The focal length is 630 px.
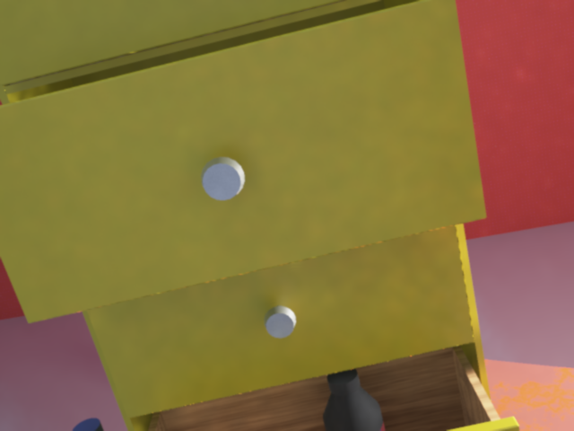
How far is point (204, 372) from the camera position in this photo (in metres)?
0.587

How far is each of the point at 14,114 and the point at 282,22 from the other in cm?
21.4

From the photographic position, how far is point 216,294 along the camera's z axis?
1.843 feet

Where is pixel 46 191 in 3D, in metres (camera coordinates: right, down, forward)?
(-0.161, -0.016, 0.423)

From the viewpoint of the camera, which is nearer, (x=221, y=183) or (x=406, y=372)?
(x=221, y=183)

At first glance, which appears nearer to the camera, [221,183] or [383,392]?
[221,183]

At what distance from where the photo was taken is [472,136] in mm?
419

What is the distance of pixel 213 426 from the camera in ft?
2.236

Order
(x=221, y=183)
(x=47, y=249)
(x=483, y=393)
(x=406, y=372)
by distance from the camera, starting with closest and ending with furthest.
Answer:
(x=221, y=183), (x=47, y=249), (x=483, y=393), (x=406, y=372)

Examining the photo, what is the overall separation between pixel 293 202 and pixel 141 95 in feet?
0.399

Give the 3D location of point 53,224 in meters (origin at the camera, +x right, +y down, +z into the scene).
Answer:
(-0.159, 0.006, 0.431)

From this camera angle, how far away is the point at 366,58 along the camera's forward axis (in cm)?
40.1

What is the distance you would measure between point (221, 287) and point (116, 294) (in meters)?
0.128

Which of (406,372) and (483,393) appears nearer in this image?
(483,393)

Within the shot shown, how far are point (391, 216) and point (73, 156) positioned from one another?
0.217 metres

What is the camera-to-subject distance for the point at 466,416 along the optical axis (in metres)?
0.664

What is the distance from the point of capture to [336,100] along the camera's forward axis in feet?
1.341

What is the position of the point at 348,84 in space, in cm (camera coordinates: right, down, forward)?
(3.9, -8.4, 40.6)

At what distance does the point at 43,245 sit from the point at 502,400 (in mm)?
566

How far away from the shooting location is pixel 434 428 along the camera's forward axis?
69.0cm

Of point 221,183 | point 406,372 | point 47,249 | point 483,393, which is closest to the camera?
point 221,183

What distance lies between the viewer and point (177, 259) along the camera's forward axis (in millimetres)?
441

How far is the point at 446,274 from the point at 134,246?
0.910 ft
